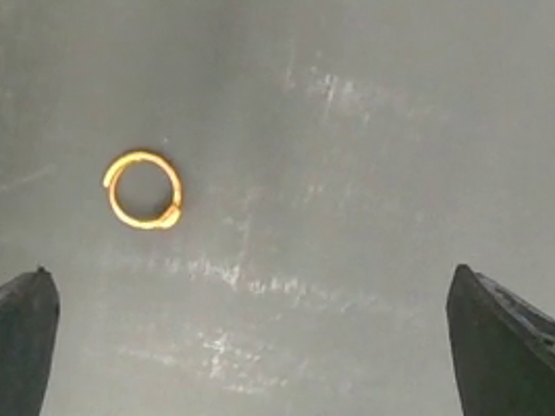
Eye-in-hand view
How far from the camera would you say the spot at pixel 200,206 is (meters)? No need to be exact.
0.25 meters

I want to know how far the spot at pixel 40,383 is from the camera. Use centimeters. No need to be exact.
14 centimeters

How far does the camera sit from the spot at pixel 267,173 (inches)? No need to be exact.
10 inches

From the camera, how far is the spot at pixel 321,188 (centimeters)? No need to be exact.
25 centimeters

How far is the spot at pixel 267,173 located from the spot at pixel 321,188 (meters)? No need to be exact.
0.02 meters

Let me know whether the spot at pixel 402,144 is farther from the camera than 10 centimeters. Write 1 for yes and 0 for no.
1

